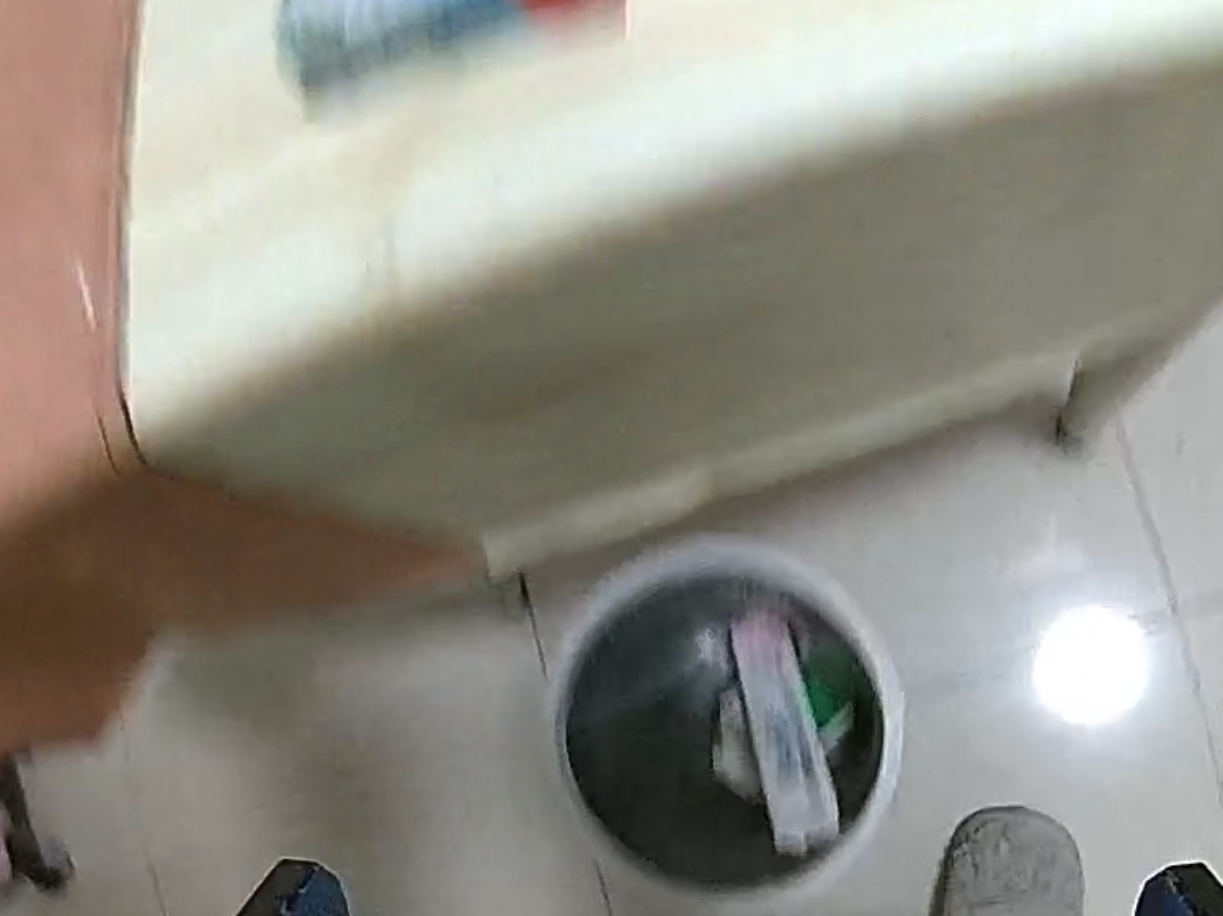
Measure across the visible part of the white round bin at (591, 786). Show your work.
Physical size: about 24.2 cm
Opposite edges: (637, 563), (811, 874)
Size in pixels = sqrt((811 - 637)^2 + (874 - 563)^2) = 356 px
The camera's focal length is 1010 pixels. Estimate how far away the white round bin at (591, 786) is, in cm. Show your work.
Depth = focal length * physical size / size in pixels = 1010 * 24.2 / 356 = 68.7 cm
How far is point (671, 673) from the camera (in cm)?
80.8
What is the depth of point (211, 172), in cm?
24.5
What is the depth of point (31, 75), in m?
0.276
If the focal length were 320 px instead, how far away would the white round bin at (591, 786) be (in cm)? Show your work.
Depth = focal length * physical size / size in pixels = 320 * 24.2 / 356 = 21.8 cm
